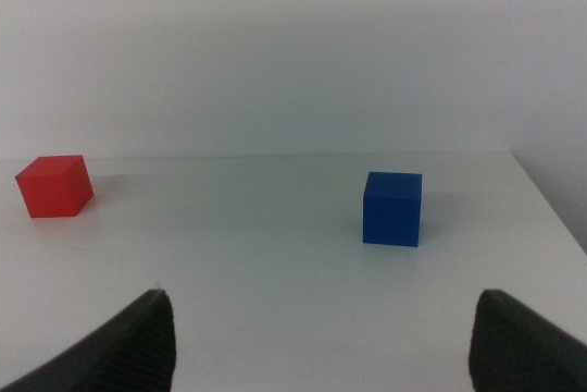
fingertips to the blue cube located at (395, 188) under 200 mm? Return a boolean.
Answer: False
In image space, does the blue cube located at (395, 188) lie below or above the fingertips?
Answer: Above
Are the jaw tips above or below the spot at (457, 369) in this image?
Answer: Above
